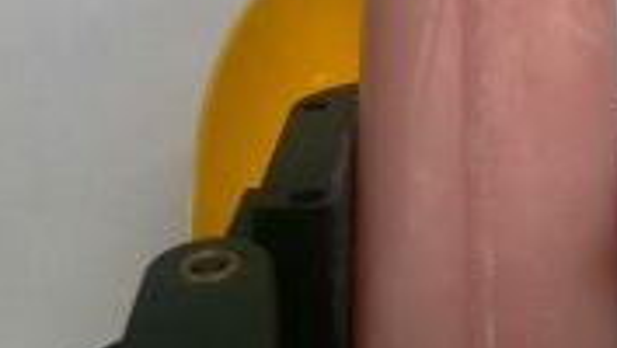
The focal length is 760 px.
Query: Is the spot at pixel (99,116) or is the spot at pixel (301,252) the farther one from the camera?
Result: spot at pixel (99,116)
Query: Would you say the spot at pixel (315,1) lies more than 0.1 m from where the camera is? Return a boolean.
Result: True
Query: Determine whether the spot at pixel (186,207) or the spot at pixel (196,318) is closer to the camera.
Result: spot at pixel (196,318)
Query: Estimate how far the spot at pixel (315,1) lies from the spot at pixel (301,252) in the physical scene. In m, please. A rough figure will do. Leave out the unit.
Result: 0.09
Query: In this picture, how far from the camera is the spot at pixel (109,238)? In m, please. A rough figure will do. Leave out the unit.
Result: 0.19
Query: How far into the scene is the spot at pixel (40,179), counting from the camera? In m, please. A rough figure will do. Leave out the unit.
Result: 0.20
